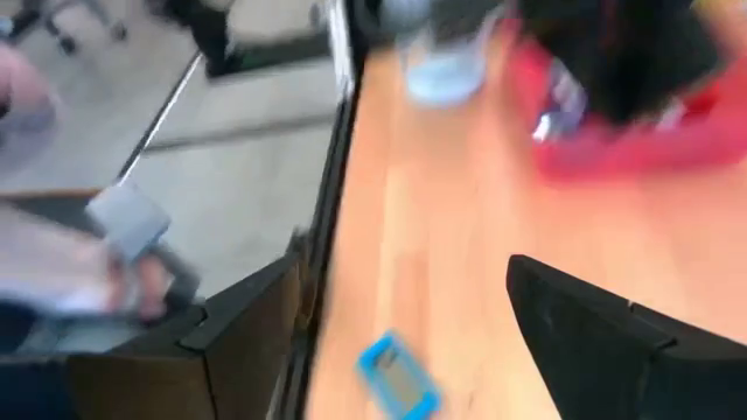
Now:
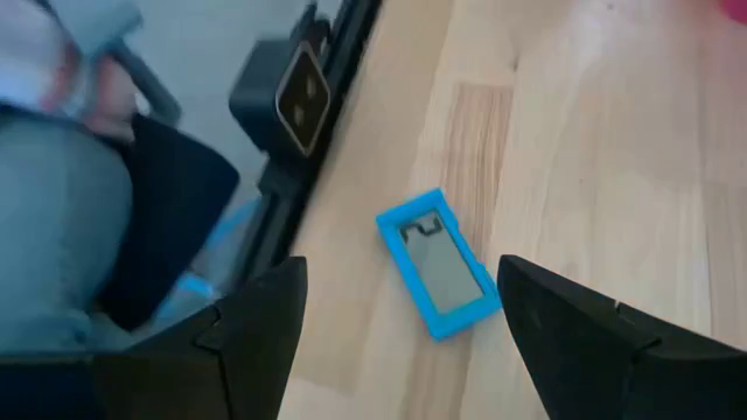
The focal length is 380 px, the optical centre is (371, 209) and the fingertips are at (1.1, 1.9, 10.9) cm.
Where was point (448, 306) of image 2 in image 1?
[410, 405]
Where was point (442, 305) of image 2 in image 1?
[407, 405]
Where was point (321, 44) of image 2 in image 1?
[305, 250]
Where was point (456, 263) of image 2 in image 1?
[409, 376]
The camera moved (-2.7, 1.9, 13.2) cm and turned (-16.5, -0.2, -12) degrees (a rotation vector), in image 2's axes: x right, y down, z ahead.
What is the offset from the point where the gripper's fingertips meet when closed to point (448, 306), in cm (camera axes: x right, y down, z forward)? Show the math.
Same point in image 1: (410, 405)
Lens distortion: small
With the camera's turn undone = (410, 405) rotated by (16.5, 0.2, 12) degrees = (381, 286)
Parallax in x = 381 - 448 = -67 px
Pixels from centre = 381 - 371 = 10 px
Depth = (focal length · move right - pixels from centre · move ahead) / parallax = (380 · (-2.7) - 10 · 13.2) / (-67) = (-1026 - 132) / (-67) = -1158 / (-67) = 17.3 cm
Right of the camera = (x - centre x) · depth / focal length = (448 - 371) · 17.3 / 380 = 3.5 cm
Down from the camera = (y - centre y) · depth / focal length = (306 - 209) · 17.3 / 380 = 4.4 cm
From the fingertips = (right, down, depth) - fingertips = (3.5, 4.4, 17.3) - (1.1, 1.9, 10.9) = (2.4, 2.5, 6.4) cm
Is that point where the fingertips would close? no
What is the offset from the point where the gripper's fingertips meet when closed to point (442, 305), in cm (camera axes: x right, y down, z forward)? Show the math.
Same point in image 1: (407, 405)
Lens distortion: small
With the camera's turn undone = (407, 405) rotated by (16.5, 0.2, 12) degrees = (378, 285)
Parallax in x = 378 - 442 = -64 px
Pixels from centre = 378 - 371 = 7 px
Depth = (focal length · move right - pixels from centre · move ahead) / parallax = (380 · (-2.7) - 7 · 13.2) / (-64) = (-1026 - 92.4) / (-64) = -1118.4 / (-64) = 17.5 cm
Right of the camera = (x - centre x) · depth / focal length = (442 - 371) · 17.5 / 380 = 3.3 cm
Down from the camera = (y - centre y) · depth / focal length = (305 - 209) · 17.5 / 380 = 4.4 cm
From the fingertips = (right, down, depth) - fingertips = (3.3, 4.4, 17.5) - (1.1, 1.9, 10.9) = (2.2, 2.5, 6.6) cm
Is that point where the fingertips would close? no
